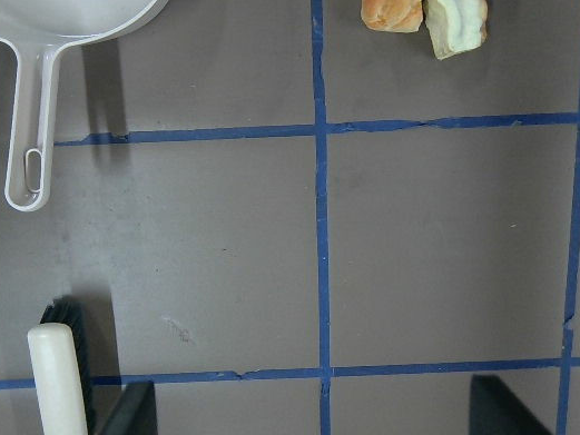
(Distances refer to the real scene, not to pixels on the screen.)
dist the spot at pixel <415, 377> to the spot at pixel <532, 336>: 0.120m
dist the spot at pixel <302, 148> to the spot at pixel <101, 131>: 0.184m
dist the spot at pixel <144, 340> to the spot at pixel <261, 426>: 0.146m
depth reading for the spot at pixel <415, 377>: 0.520m
